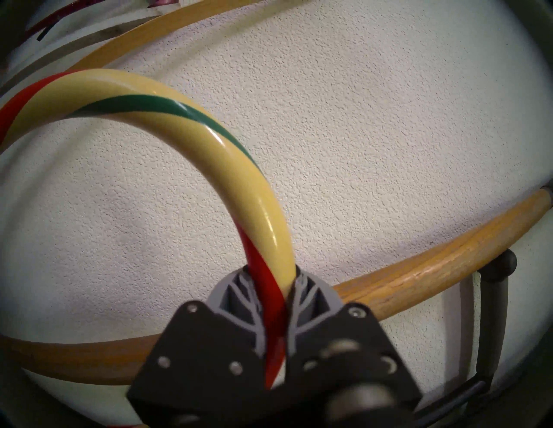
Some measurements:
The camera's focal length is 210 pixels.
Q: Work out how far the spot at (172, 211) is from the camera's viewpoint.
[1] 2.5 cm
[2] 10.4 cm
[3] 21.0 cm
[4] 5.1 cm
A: [3] 21.0 cm
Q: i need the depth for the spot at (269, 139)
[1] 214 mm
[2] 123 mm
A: [1] 214 mm
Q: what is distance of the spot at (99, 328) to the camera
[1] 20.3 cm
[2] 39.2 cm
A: [1] 20.3 cm
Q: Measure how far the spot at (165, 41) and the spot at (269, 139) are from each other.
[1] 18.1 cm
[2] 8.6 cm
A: [1] 18.1 cm
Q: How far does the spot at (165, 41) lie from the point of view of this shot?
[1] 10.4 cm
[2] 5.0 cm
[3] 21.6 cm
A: [3] 21.6 cm
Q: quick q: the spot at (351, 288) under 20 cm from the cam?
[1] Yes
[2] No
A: [1] Yes
